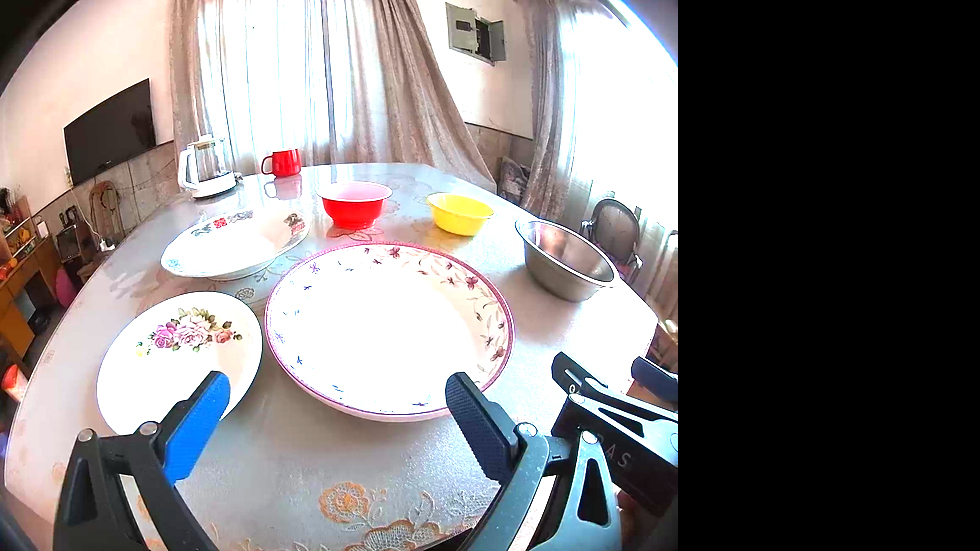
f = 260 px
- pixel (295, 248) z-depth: 34 centimeters
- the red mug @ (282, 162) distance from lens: 69 centimeters
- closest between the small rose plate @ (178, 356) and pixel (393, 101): the small rose plate @ (178, 356)
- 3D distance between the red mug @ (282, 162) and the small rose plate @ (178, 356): 67 centimeters
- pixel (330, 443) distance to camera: 14 centimeters
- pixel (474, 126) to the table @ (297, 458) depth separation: 172 centimeters
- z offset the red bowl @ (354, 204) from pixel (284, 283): 11 centimeters
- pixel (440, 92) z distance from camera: 137 centimeters
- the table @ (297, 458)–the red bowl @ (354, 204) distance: 30 centimeters
